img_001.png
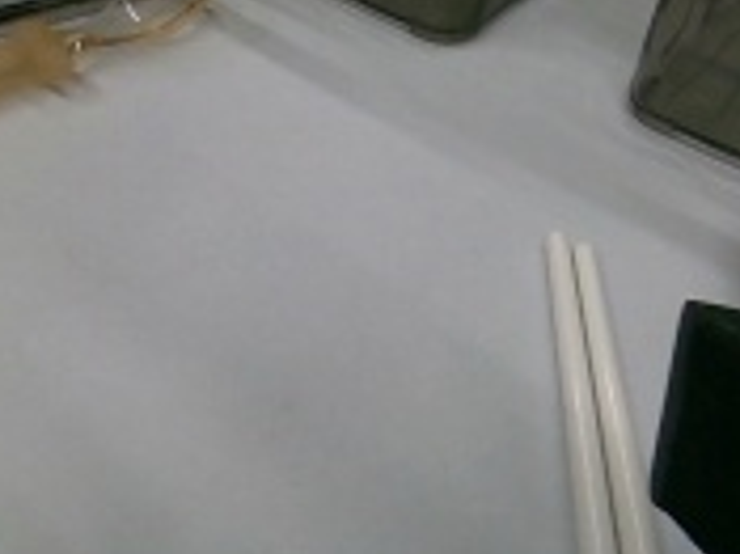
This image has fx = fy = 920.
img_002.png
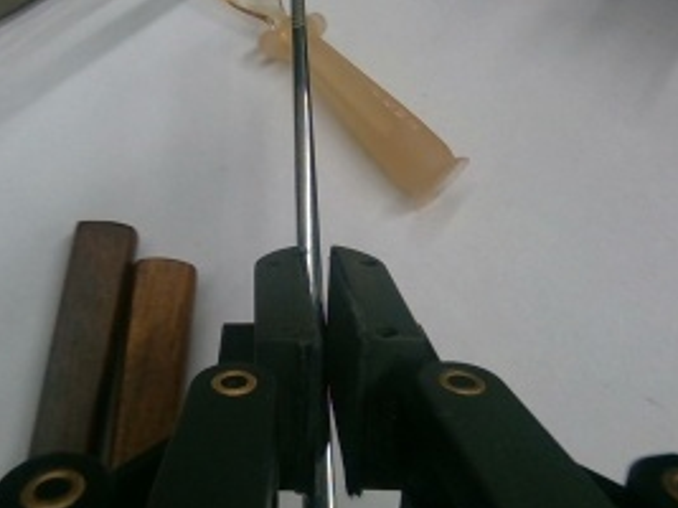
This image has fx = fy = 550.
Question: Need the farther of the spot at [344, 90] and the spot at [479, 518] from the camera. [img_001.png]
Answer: The spot at [344, 90] is further.

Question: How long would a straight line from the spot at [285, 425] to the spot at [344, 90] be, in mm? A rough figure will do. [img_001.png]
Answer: That's roughly 95 mm.

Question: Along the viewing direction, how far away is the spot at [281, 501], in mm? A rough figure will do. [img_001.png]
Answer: It's about 152 mm away.

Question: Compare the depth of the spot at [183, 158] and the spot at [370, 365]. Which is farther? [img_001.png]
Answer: The spot at [183, 158], I'd say.

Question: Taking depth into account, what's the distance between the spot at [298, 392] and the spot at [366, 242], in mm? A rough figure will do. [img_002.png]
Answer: They're about 94 mm apart.

